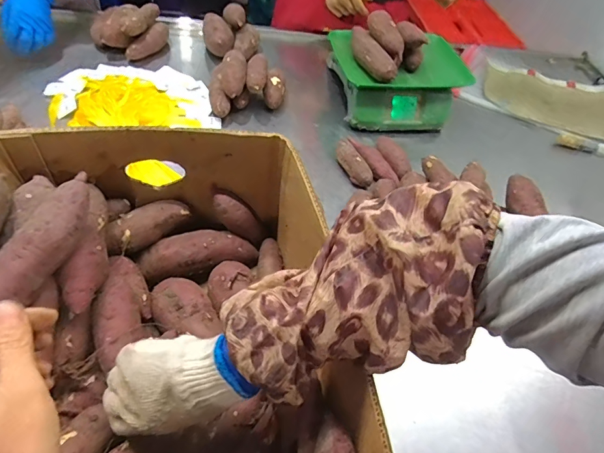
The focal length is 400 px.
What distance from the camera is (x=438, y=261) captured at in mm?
256

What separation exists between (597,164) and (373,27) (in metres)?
0.629

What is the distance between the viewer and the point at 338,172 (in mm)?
801

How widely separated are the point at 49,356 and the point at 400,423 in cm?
42.2

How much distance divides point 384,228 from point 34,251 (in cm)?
32.9

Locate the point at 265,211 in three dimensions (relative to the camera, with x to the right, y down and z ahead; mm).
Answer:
(-56, -23, 601)

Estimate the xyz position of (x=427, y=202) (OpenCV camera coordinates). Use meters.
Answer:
(0.088, -0.017, 0.276)

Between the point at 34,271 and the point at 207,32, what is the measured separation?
0.770 metres

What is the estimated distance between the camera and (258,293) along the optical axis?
317mm

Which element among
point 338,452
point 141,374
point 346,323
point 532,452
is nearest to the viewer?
point 346,323

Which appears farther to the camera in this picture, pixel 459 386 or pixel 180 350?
pixel 459 386

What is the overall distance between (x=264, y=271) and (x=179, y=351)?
0.736ft

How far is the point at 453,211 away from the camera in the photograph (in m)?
0.254

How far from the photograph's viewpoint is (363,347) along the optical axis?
0.305 metres

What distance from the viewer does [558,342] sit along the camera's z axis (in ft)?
0.717

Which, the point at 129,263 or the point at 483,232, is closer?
the point at 483,232

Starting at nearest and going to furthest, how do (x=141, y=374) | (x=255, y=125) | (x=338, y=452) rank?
(x=338, y=452), (x=141, y=374), (x=255, y=125)

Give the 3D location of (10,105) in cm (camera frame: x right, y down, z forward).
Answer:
(-52.3, -21.8, 71.0)

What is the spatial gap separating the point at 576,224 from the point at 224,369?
275 mm

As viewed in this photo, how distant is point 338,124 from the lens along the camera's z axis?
887mm

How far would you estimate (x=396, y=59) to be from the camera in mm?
820

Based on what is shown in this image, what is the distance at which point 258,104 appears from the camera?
0.888 m
